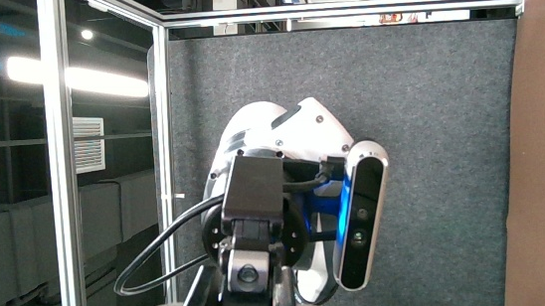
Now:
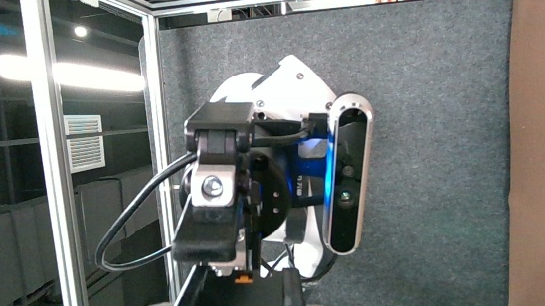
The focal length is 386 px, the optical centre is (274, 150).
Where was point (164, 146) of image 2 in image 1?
[168, 155]
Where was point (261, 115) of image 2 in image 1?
[279, 154]
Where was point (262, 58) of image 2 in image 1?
[268, 72]
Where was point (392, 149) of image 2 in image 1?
[393, 168]
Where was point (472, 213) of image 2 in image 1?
[470, 234]
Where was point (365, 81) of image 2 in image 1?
[369, 100]
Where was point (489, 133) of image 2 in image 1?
[489, 156]
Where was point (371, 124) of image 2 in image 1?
[384, 166]
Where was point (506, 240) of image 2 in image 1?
[503, 263]
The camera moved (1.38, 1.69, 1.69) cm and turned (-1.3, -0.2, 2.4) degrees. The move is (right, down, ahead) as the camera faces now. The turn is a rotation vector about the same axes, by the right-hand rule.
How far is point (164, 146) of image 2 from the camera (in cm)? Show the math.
In image 1: (168, 155)
Lens distortion: small
With the camera's turn undone = (168, 155) rotated by (1.3, 0.2, -2.4) degrees = (170, 151)
Disparity in x = 170 - 164 = 6 px, too small to triangulate
Depth ≈ 140.3 cm
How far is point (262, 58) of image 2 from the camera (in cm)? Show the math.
In image 1: (268, 72)
Lens distortion: small
With the camera's turn undone = (268, 72) rotated by (1.3, 0.2, -2.4) degrees = (266, 63)
Disparity in y = 63 - 58 = 5 px, too small to triangulate
Depth ≈ 138.6 cm
